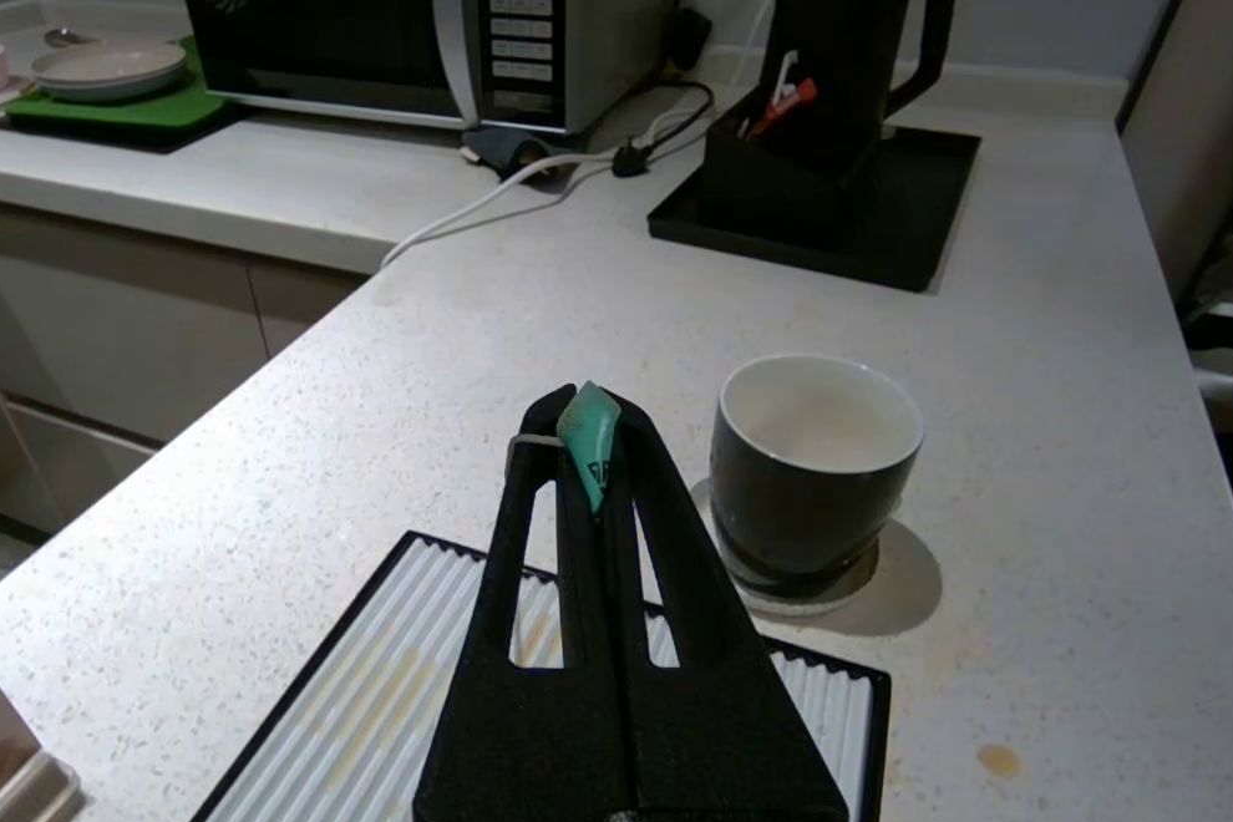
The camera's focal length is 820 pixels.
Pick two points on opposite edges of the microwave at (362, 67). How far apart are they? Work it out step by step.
True span ~ 56.3 cm
Endpoints: (202, 67), (658, 67)
Span in pixels = 658 - 202 = 456 px
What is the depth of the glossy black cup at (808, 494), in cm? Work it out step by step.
True span ~ 12.1 cm
Endpoints: (792, 599), (830, 358)
Span in pixels = sqrt((830 - 792)**2 + (599 - 358)**2) = 244 px
Distance from the camera = focal length * true span / span in pixels = 820 * 12.1 / 244 = 40.7 cm
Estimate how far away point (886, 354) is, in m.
0.58
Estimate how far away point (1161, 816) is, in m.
0.32
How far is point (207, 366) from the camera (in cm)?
100.0
